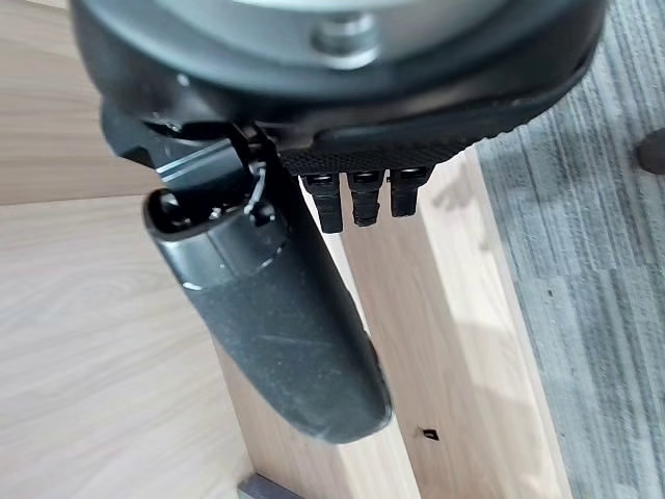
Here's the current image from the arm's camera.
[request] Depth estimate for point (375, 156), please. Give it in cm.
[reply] 6.8
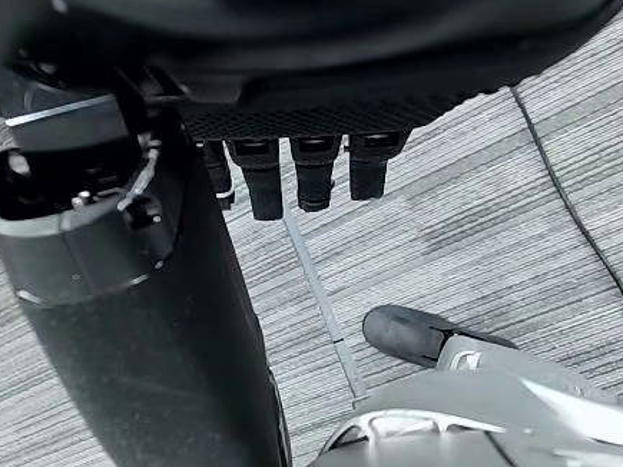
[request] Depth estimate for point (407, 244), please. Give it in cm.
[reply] 62.6
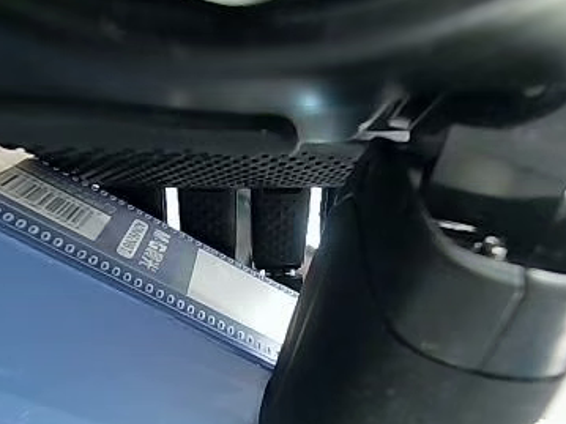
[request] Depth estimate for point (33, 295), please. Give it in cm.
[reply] 8.4
